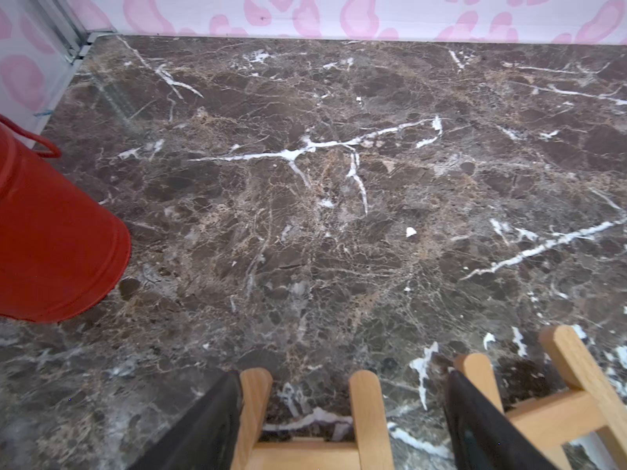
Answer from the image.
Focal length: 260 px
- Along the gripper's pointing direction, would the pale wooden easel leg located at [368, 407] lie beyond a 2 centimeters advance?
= yes
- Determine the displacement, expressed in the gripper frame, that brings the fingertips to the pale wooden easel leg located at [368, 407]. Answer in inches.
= 0.6 to the right, 2.6 down, 1.3 forward
